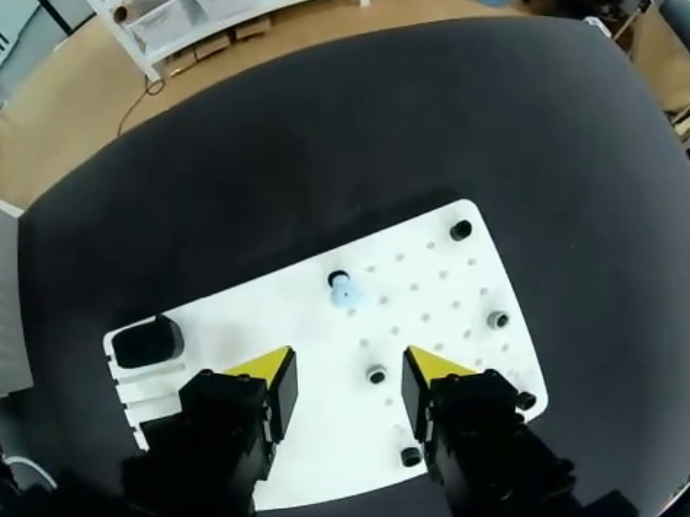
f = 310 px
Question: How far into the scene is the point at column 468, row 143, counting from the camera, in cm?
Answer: ~20.0 cm.

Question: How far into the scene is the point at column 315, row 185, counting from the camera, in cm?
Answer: ~20.2 cm.

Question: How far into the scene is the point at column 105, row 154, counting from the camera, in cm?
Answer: ~22.5 cm.

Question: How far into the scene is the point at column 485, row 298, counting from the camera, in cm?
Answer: ~17.5 cm.

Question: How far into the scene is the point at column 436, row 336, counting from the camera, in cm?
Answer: ~17.3 cm.

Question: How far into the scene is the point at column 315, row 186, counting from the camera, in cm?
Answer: ~20.2 cm.

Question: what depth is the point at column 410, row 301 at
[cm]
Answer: ~17.8 cm.

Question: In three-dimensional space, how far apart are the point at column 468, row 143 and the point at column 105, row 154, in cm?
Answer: ~33.4 cm.

